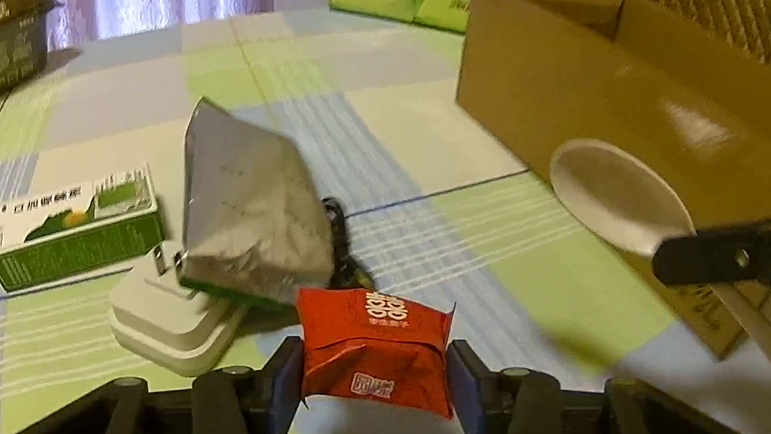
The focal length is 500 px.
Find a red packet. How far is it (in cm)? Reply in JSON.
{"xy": [377, 350], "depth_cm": 14.2}
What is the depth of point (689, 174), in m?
0.245
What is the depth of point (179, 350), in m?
0.218
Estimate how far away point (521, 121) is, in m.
0.383
